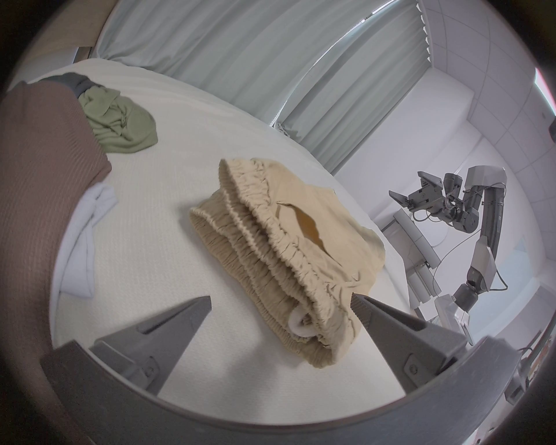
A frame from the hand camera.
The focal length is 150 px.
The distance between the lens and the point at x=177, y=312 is 6.0 cm.
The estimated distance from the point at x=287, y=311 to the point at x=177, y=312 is 6.7 cm.
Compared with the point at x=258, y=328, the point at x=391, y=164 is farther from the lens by 162.6 cm.
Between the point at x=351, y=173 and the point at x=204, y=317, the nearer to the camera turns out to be the point at x=204, y=317.
